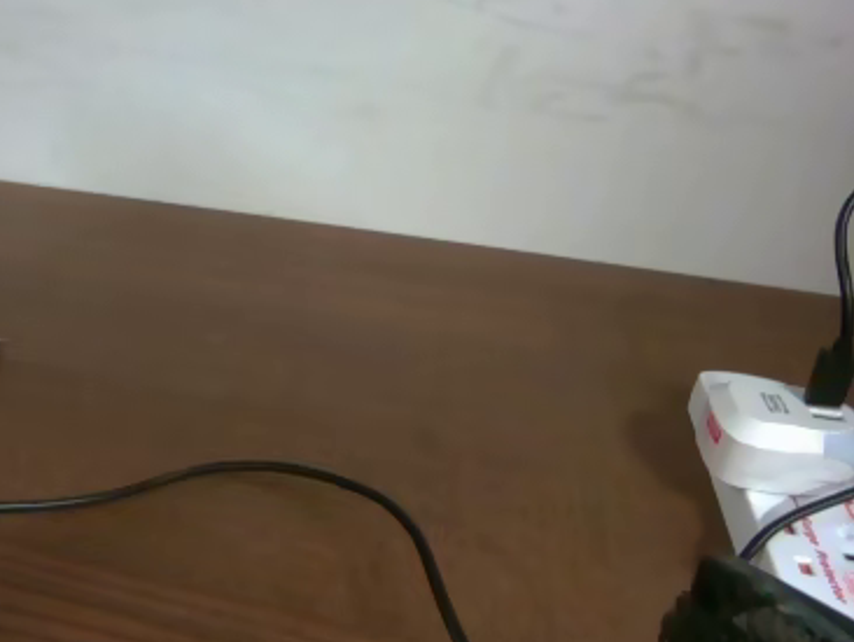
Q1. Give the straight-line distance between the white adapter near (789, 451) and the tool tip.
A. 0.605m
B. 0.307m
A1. B. 0.307m

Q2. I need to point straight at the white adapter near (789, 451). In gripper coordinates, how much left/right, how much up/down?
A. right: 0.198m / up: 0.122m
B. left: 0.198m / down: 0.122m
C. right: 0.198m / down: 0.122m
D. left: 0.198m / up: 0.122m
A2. C. right: 0.198m / down: 0.122m

